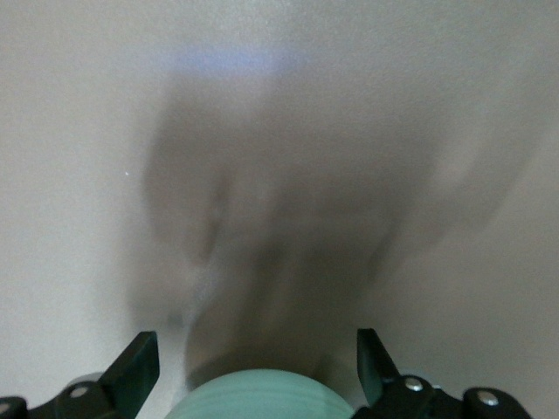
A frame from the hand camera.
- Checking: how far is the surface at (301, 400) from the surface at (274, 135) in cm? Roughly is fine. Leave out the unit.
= 12
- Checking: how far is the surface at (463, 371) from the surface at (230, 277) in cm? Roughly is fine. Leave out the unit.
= 15
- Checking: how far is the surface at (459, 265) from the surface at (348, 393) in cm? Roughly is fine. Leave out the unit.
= 10
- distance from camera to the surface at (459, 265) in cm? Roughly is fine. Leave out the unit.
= 16
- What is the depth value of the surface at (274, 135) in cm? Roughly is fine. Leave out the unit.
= 14
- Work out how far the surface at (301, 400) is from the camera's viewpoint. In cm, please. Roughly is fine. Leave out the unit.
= 15
